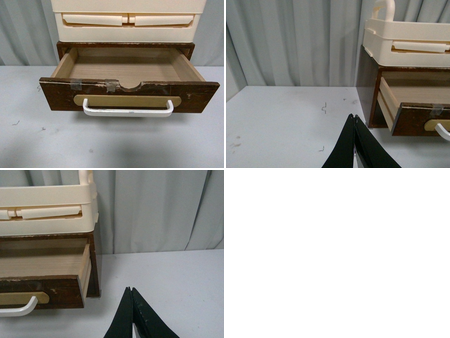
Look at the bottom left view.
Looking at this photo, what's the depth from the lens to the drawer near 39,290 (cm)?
about 24.2 centimeters

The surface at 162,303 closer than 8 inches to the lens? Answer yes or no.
no

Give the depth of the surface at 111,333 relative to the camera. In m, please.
about 0.062 meters

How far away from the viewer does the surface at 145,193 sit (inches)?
about 21.1 inches

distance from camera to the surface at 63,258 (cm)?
about 39.9 centimeters

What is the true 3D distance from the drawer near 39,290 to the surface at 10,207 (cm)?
about 21.7 centimeters

